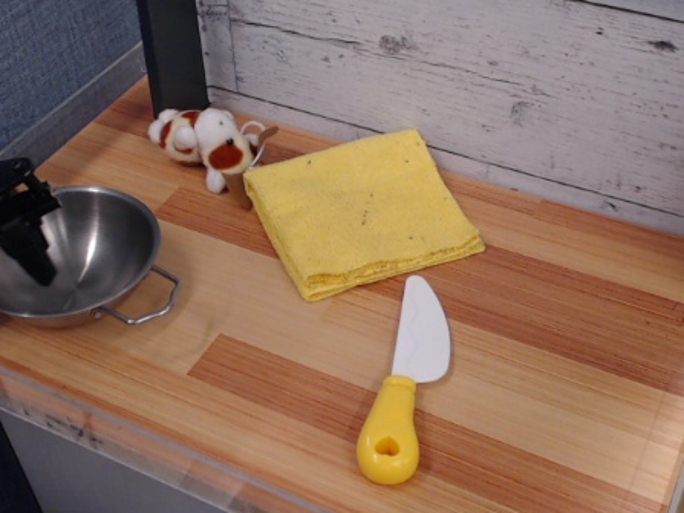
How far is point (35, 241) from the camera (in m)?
0.44
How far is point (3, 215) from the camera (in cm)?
43.1
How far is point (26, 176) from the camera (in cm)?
42.0
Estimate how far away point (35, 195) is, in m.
0.43
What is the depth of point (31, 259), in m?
0.45
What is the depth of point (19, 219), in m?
0.43
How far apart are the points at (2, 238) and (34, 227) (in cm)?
1.9
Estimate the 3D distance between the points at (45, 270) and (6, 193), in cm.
5.2
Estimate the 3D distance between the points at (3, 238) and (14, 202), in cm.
1.7
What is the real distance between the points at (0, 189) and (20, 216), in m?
0.02
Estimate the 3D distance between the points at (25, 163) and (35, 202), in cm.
2.0
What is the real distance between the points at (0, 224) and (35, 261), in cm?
2.9
